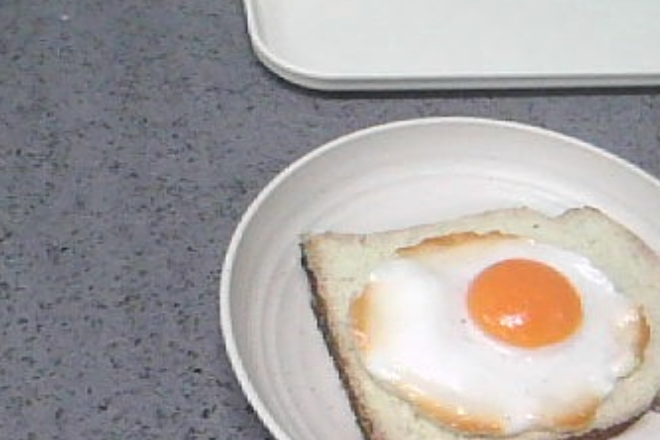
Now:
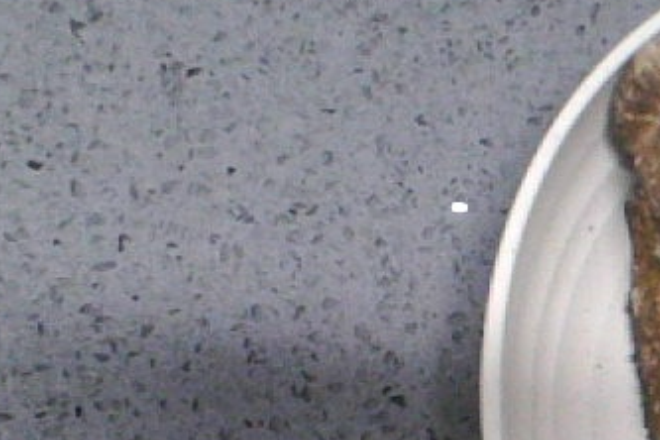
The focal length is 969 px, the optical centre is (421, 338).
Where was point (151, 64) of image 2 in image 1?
[40, 252]
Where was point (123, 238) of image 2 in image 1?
[39, 328]
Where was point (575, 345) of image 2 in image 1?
[286, 327]
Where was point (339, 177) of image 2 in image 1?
[148, 281]
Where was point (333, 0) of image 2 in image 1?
[132, 207]
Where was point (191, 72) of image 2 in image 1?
[61, 251]
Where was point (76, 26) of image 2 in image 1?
out of view
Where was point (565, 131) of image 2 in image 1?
[247, 222]
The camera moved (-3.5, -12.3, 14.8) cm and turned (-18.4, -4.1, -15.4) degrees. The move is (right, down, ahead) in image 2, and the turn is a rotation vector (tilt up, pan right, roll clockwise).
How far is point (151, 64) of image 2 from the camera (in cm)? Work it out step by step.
Match in image 1: (40, 252)
Lens distortion: small
With the camera's turn undone = (40, 252) rotated by (18.4, 4.1, 15.4) degrees = (166, -173)
Parallax in y = -173 - 64 = -237 px
Pixels from centre = -173 - 338 = -511 px
Depth = (focal length × move down - pixels from centre × move ahead) / parallax = (969 × (-12.3) - (-511) × 14.8) / (-237) = (-11918.7 - (-7562.8)) / (-237) = -4355.9 / (-237) = 18.4 cm
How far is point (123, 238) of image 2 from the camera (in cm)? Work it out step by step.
Match in image 1: (39, 328)
Lens distortion: small
With the camera's turn undone = (39, 328) rotated by (18.4, 4.1, 15.4) degrees = (152, -87)
Parallax in y = -87 - 238 = -325 px
Pixels from centre = -87 - 338 = -425 px
Depth = (focal length × move down - pixels from centre × move ahead) / parallax = (969 × (-12.3) - (-425) × 14.8) / (-325) = (-11918.7 - (-6290)) / (-325) = -5628.7 / (-325) = 17.3 cm
